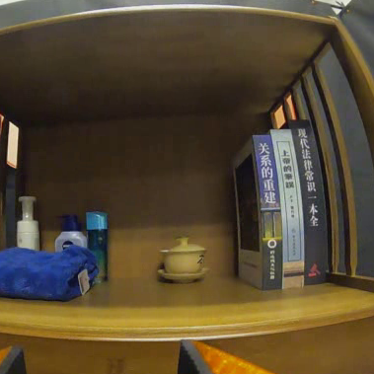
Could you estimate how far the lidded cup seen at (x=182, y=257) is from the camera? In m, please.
Looks like 0.519 meters.

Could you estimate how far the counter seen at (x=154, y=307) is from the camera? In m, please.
Looks like 0.329 meters.

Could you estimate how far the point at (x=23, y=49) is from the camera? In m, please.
Looks like 0.368 meters.

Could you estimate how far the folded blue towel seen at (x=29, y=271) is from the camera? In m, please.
Looks like 0.355 meters.

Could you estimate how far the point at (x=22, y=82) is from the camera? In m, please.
Looks like 0.453 meters.

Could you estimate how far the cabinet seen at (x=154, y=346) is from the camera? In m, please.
Looks like 0.230 meters.

